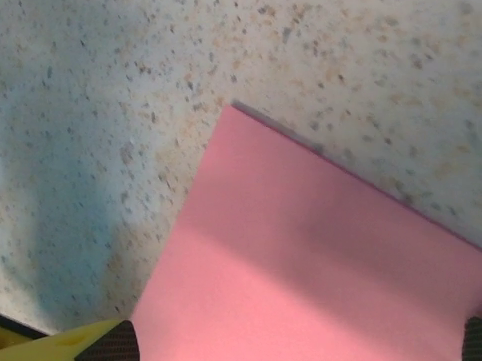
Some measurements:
How far is the pink paper at 306,305 from my fingertips, in millimeters? Use a full sentence.
The Euclidean distance from the gripper fingertips to the pink paper at 306,305 is 26 mm.
